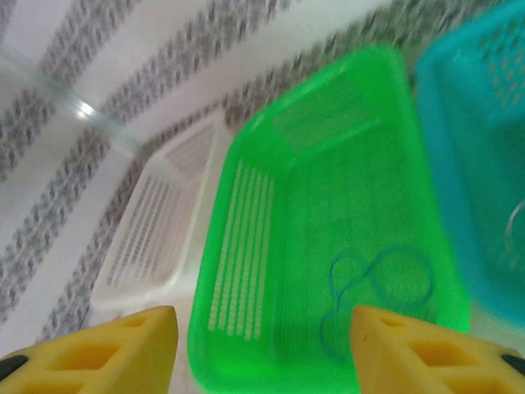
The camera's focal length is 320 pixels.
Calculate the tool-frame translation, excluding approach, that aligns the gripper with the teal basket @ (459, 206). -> Right: 0.128 m, down: 0.022 m
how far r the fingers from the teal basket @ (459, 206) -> Around 0.175 m
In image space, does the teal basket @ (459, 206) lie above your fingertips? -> Yes
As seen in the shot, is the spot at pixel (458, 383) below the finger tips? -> Yes
